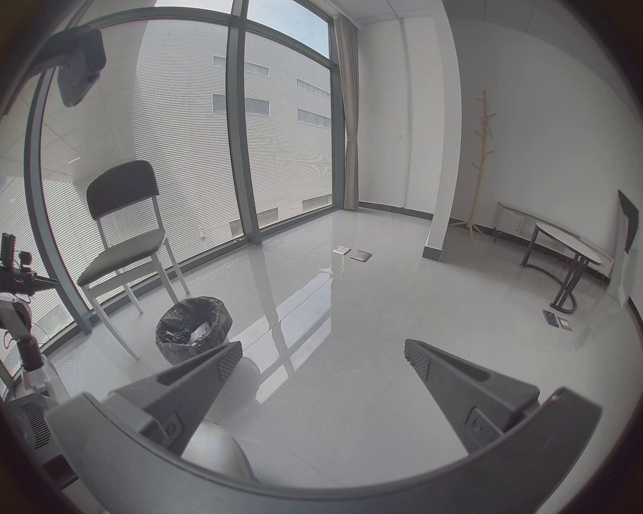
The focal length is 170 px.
> Camera-to-surface at (371, 284) range (meters)? A rough figure will do. Leave out the unit.
1.0
> At what distance from the camera does the surface at (317, 120) appear (meters)? A rough figure will do. Leave out the unit.
1.8
> Relative to the camera, is the surface at (386, 197) farther off than the surface at (362, 249)? Answer yes or no.
Yes
> Tell me the distance between the camera and the surface at (267, 283). Measure in meters. A rough figure will do. Leave out the unit.
1.0
> Find the distance between the surface at (420, 244) and the camera. Measure in meters. A rough figure will do. Leave out the unit.
1.5
> Find the distance between the surface at (297, 331) and the camera. Measure in meters. A rough figure will do. Leave out the unit.
0.7
